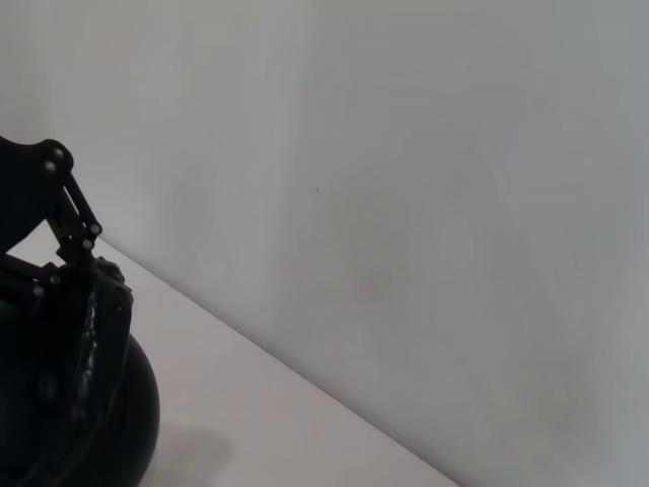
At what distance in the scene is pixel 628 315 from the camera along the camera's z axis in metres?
0.318

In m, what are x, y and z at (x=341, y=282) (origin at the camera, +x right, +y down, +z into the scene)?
(0.007, 0.028, 0.458)

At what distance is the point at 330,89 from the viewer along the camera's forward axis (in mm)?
426

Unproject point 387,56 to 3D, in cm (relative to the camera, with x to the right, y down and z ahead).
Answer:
(3.5, -11.9, 38.7)

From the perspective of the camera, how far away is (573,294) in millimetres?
336

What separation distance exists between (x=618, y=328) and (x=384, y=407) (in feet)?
0.611

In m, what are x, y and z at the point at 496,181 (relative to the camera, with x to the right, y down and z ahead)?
(0.095, -0.037, 0.354)

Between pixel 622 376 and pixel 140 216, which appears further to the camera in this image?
pixel 140 216

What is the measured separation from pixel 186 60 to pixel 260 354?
260mm

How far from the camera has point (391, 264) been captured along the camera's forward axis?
1.379ft

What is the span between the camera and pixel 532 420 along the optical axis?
369mm

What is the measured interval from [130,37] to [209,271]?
0.759 ft

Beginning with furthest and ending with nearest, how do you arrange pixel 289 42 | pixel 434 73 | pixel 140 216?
1. pixel 140 216
2. pixel 289 42
3. pixel 434 73

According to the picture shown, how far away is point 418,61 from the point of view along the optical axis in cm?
37.3

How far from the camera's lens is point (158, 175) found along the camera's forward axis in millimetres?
600

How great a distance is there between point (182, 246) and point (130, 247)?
0.103 metres

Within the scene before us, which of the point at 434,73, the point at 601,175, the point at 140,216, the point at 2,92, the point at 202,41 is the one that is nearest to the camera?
the point at 601,175

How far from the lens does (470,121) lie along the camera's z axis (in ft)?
1.173

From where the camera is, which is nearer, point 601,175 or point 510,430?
point 601,175

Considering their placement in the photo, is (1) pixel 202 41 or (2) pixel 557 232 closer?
(2) pixel 557 232

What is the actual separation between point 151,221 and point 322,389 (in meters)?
0.262

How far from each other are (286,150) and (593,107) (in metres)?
0.230

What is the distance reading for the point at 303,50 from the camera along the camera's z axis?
1.427 ft
